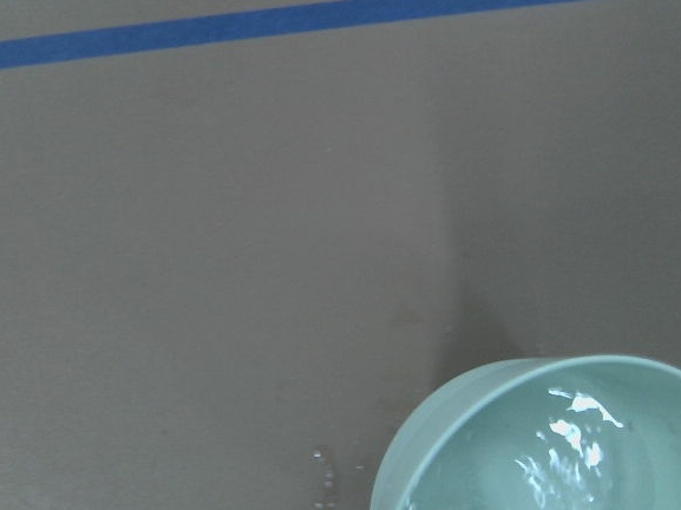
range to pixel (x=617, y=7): 8.3 in
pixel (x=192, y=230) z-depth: 8.1 in
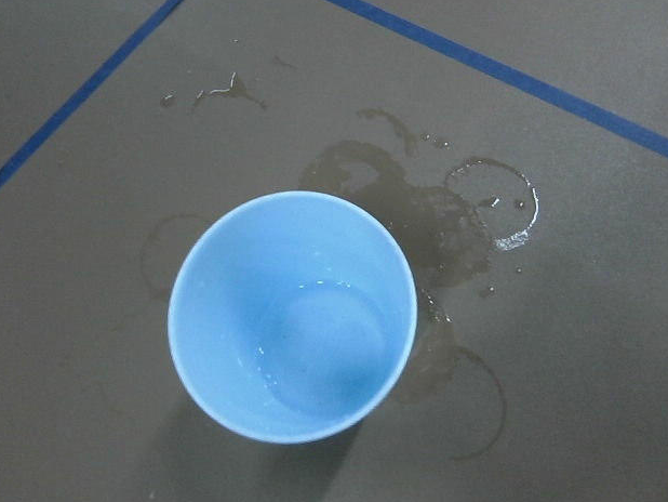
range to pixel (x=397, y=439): 8.4 in
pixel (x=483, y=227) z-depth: 9.4 in
